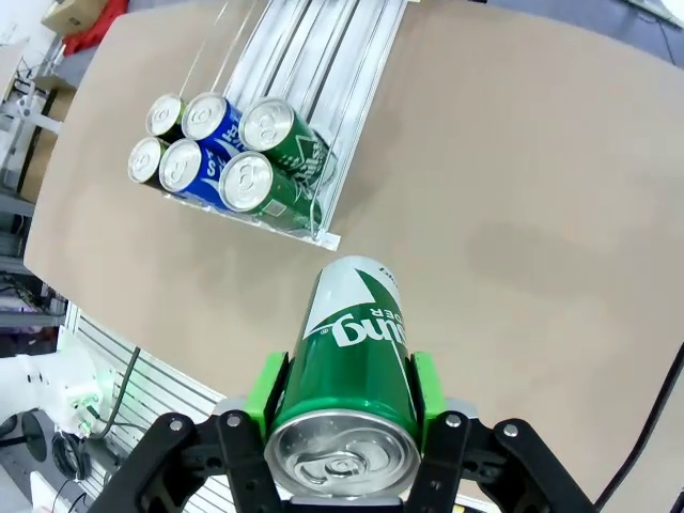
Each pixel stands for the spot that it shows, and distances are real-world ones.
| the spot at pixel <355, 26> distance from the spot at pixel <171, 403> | 696 mm |
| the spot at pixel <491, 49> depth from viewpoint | 400 mm |
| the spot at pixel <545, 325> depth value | 360 mm |
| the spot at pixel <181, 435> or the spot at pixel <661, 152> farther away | The spot at pixel <661, 152> |
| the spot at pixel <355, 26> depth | 447 mm |
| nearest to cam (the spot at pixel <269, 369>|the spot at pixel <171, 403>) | The spot at pixel <269, 369> |
